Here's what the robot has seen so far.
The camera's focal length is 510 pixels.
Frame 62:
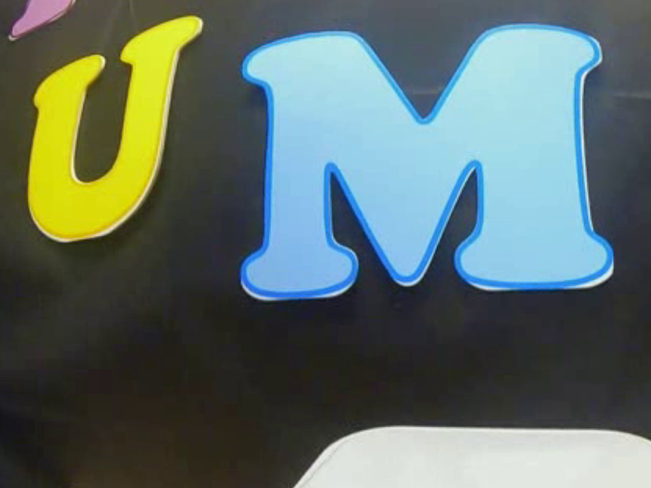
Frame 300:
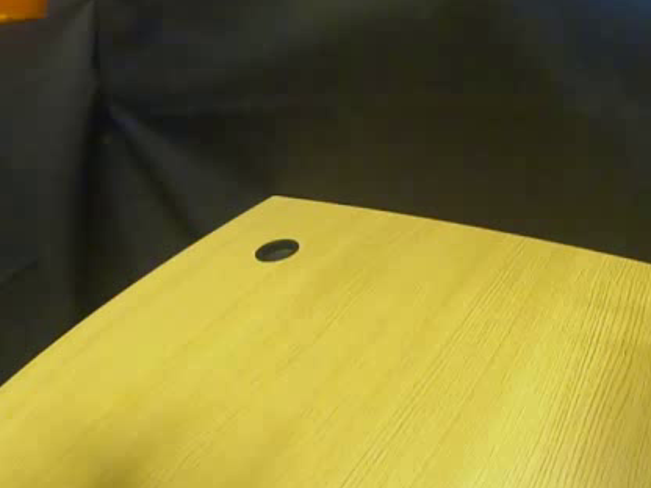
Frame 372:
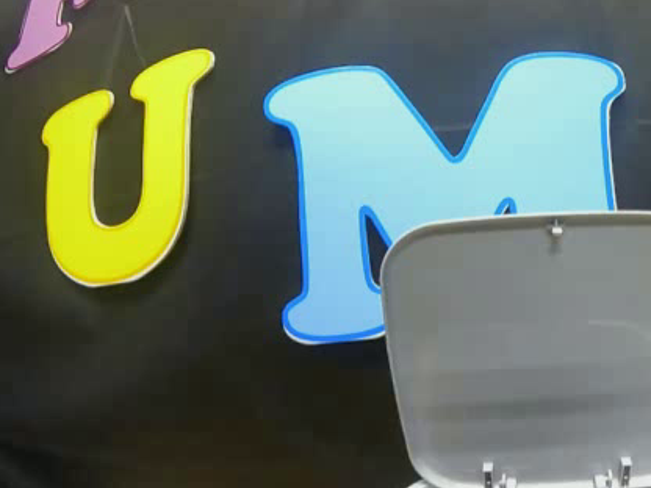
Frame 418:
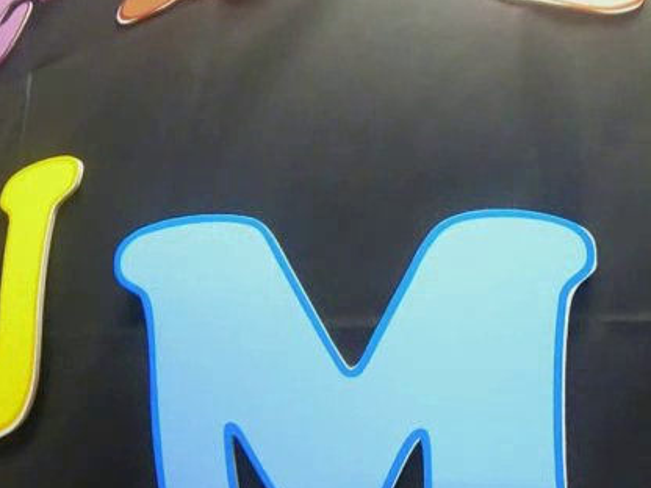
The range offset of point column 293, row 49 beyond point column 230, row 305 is 8 centimetres.
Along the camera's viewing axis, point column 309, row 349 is 32 centimetres out.
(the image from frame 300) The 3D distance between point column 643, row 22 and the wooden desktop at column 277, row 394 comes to 47 centimetres.
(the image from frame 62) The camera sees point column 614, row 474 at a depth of 18 centimetres.
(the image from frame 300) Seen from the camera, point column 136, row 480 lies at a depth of 32 centimetres.
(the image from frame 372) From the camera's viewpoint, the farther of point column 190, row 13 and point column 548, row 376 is point column 190, row 13.
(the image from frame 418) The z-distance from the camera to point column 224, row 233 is 36 centimetres.
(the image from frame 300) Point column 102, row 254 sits 86 centimetres from the camera.
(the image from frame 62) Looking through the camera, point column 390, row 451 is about 24 centimetres away.
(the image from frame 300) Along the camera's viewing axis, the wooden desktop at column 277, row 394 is 37 centimetres out.
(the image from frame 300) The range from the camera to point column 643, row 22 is 34 centimetres.
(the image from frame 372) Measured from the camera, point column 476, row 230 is 24 centimetres away.
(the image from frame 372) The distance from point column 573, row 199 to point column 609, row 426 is 25 centimetres.
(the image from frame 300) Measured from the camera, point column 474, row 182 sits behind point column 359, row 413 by 20 centimetres.
